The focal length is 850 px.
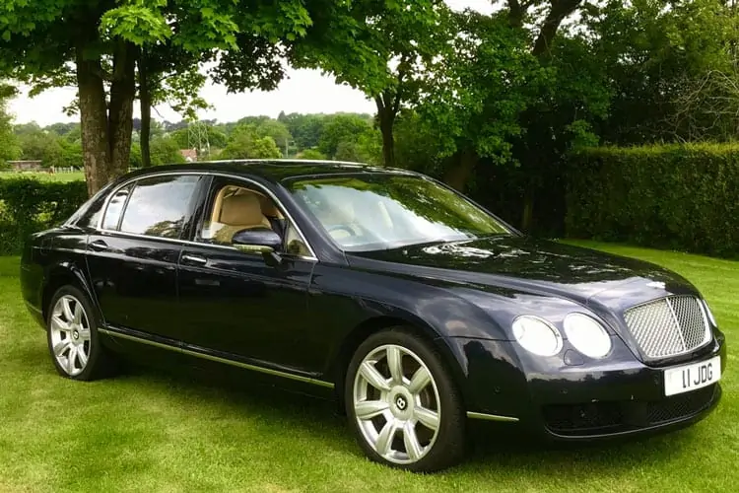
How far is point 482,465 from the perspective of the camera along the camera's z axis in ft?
14.0

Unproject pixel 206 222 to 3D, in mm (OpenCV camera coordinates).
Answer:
(-1037, -154, 5406)

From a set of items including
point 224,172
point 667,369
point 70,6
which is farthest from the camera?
point 70,6

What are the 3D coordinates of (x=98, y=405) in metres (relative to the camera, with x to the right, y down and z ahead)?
(-1.79, 1.05, 5.62)

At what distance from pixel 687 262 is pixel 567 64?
910cm

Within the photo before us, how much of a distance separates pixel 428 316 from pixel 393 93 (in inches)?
826

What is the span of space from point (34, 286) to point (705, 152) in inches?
576

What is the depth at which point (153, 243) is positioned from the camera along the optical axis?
560cm

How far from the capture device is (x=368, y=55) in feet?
46.4

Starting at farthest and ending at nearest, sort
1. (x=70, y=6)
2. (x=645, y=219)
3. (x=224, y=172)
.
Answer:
(x=645, y=219), (x=70, y=6), (x=224, y=172)

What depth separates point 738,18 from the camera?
813 inches

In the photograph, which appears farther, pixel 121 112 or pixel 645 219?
pixel 645 219

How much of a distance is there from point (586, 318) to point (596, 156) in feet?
58.1

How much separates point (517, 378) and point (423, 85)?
20.2 m

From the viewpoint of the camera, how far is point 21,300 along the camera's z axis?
34.6 ft

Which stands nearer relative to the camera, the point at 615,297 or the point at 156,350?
the point at 615,297

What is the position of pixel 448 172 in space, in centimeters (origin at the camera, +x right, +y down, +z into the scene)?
(234, -220, 2511)

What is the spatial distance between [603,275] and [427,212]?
1403mm

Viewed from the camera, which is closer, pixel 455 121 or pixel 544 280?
pixel 544 280

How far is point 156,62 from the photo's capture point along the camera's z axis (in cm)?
1944

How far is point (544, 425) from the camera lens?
3.89 metres

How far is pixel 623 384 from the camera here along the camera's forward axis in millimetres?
3863

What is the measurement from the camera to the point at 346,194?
5230 mm
